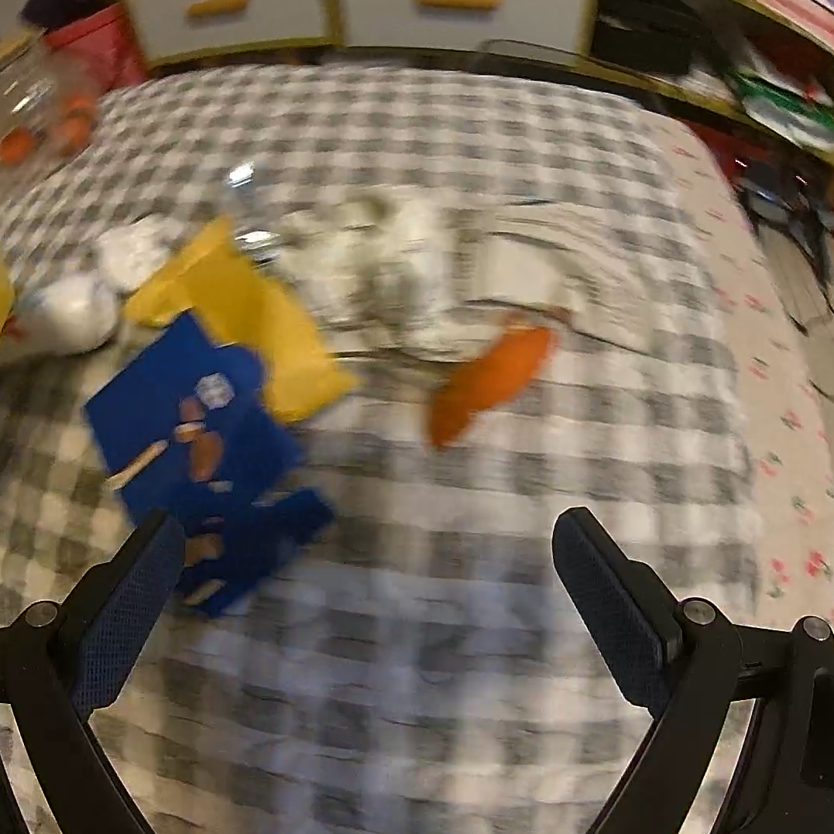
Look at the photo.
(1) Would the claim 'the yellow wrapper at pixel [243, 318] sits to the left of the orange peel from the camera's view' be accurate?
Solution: Yes
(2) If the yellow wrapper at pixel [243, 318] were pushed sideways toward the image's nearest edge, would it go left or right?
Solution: Left
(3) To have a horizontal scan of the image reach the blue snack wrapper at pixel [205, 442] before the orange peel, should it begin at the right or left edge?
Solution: Left
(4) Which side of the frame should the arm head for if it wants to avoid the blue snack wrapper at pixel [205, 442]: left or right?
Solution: Right
